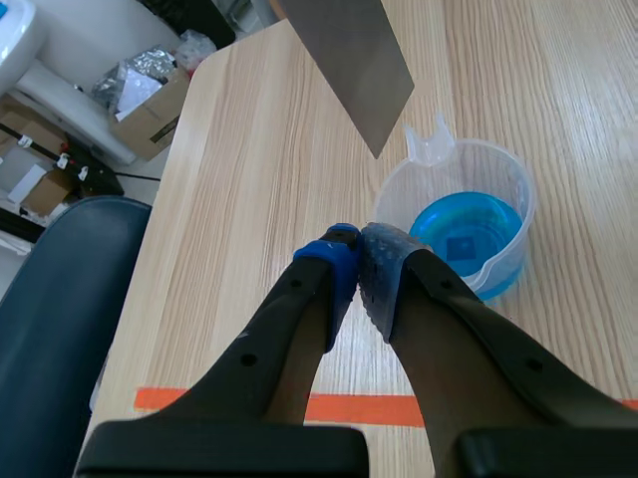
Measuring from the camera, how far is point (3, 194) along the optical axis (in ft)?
6.171

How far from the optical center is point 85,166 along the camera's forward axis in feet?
6.276

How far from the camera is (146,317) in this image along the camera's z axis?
44.6 centimetres

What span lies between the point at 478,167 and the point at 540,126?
0.351 feet

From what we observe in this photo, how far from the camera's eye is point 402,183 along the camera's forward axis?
263 mm

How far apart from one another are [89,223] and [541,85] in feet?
1.752

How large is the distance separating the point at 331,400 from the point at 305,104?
1.128 feet

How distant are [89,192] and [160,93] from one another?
1.991 feet

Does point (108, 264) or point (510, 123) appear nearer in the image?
point (510, 123)

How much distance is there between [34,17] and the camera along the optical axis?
1.702 metres

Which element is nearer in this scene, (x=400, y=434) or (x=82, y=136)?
(x=400, y=434)

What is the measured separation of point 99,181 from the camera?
193.3 centimetres

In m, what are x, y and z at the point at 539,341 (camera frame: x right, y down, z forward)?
(0.141, 0.062, 0.252)

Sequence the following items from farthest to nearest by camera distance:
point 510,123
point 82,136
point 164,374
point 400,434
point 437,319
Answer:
point 82,136 → point 164,374 → point 510,123 → point 400,434 → point 437,319

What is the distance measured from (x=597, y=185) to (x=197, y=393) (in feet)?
1.028

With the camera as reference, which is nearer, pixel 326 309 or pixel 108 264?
pixel 326 309

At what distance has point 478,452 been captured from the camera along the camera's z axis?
0.042m

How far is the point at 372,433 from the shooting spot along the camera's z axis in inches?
10.86

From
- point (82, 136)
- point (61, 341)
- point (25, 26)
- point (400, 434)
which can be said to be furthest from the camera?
point (82, 136)

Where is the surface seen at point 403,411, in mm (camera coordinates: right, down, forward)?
(56, 116, 273)

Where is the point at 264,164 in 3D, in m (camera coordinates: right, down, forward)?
(-0.068, -0.096, 0.464)

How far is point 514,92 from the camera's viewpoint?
1.131ft

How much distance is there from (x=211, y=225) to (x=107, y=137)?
6.441 ft
